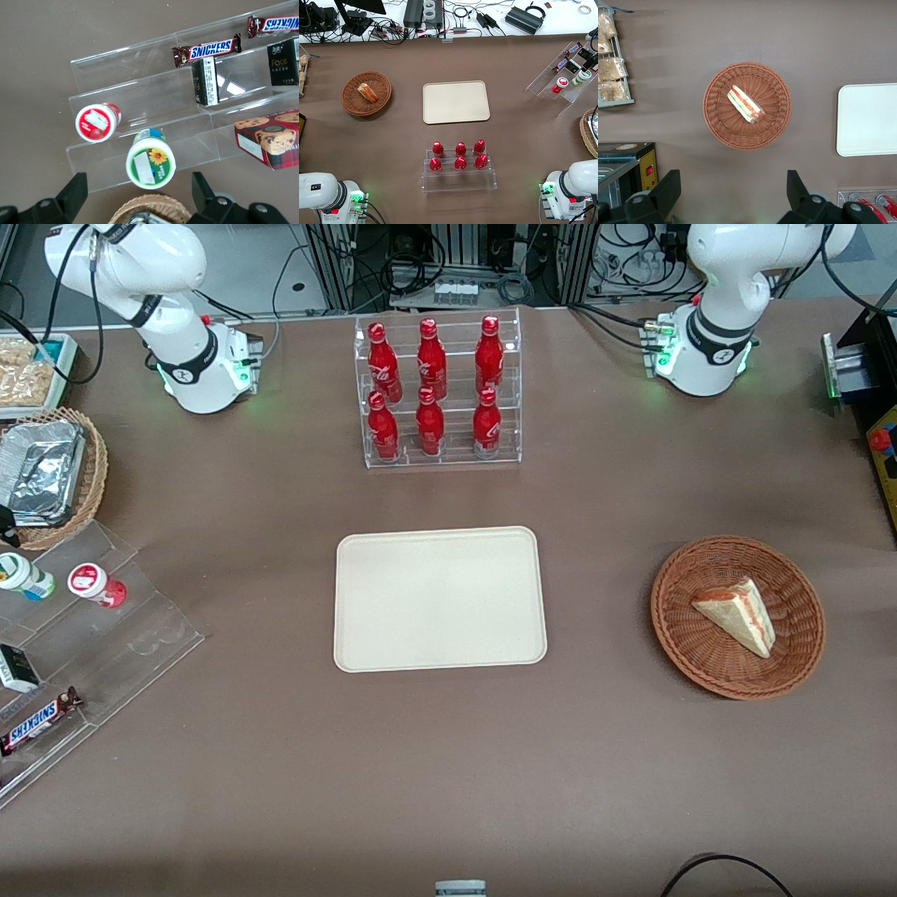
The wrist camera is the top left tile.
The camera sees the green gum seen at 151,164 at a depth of 195 mm.
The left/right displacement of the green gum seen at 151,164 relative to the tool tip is 9 mm right.
